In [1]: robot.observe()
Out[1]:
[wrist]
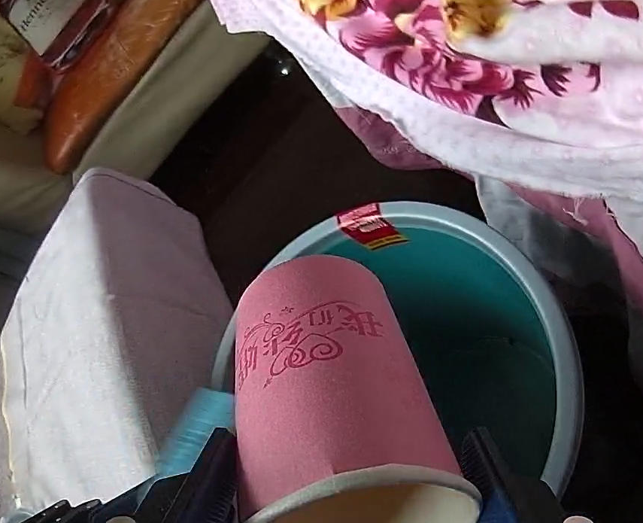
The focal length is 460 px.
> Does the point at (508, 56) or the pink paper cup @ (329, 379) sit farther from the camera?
The point at (508, 56) is deeper.
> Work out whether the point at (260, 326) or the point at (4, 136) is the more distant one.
The point at (4, 136) is more distant.
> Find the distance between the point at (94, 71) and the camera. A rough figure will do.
I'd say 40 in.
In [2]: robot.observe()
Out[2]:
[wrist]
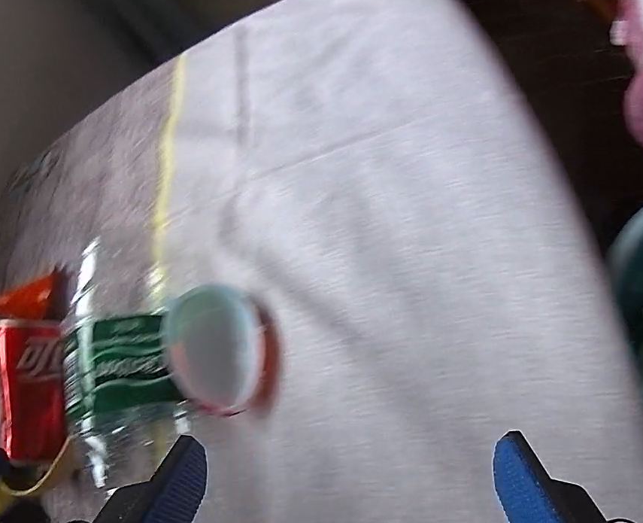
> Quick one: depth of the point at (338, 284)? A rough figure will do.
10 in or so.
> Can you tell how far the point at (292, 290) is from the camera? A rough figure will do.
It's 10 in away.
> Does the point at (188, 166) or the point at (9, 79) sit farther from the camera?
The point at (9, 79) is further away.
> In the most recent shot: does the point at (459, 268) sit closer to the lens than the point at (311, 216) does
Yes
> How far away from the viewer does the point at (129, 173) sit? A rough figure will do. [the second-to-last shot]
About 44 in from the camera.
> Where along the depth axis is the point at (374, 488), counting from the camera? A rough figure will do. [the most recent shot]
8 in from the camera.
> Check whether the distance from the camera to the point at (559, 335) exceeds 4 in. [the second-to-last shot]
Yes
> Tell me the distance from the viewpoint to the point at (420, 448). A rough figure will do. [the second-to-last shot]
Its depth is about 3 in.
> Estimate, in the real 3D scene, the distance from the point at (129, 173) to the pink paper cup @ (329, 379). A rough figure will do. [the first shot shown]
I get 46 in.
